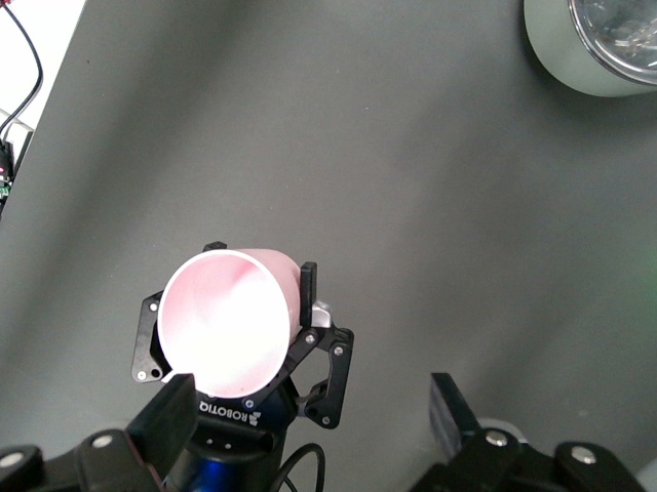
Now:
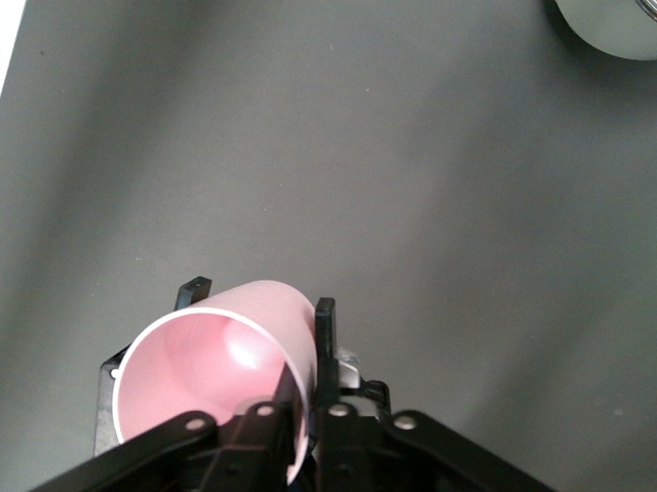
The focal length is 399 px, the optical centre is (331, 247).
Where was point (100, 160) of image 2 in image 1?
[129, 156]
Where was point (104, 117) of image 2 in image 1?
[136, 119]
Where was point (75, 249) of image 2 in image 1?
[99, 234]
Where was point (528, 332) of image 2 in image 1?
[502, 333]
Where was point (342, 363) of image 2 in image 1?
[318, 308]
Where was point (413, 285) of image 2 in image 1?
[399, 284]
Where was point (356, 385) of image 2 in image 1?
[327, 325]
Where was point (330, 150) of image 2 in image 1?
[331, 158]
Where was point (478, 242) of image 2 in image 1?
[459, 248]
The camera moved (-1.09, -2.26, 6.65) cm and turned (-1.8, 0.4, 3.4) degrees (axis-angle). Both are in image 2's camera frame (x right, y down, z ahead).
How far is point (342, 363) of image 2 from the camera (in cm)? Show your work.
In image 1: (318, 308)
Lens distortion: small
Corrected for the turn = (318, 308) rotated by (1.8, -0.4, -3.4) degrees = (319, 296)
Parallax in y = 296 - 363 = -67 px
Pixels from centre = 296 - 247 = 49 px
Depth = (focal length × move down - pixels from centre × move ahead) / parallax = (399 × (-2.26) - 49 × 6.65) / (-67) = (-901.74 - 325.85) / (-67) = -1227.59 / (-67) = 18.3 cm
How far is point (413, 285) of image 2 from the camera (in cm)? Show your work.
In image 1: (399, 284)
Lens distortion: small
Corrected for the turn = (399, 284) rotated by (1.8, -0.4, -3.4) degrees = (398, 267)
Parallax in y = 267 - 285 = -18 px
Pixels from centre = 267 - 247 = 20 px
Depth = (focal length × move down - pixels from centre × move ahead) / parallax = (399 × (-2.26) - 20 × 6.65) / (-18) = (-901.74 - 133) / (-18) = -1034.74 / (-18) = 57.5 cm
